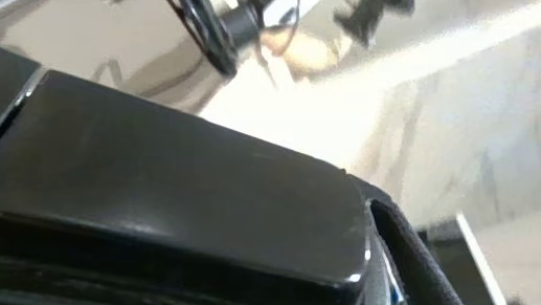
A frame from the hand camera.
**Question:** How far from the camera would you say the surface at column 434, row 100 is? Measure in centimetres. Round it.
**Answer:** About 146 centimetres.

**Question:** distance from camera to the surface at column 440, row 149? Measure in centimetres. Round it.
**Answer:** About 148 centimetres.

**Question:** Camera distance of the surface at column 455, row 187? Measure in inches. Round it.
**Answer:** About 59 inches.

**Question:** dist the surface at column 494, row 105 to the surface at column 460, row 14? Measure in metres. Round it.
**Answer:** About 0.49 metres.

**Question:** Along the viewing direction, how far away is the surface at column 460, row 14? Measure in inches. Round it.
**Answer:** About 73 inches.

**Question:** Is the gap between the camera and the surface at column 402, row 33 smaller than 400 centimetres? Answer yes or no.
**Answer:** Yes.

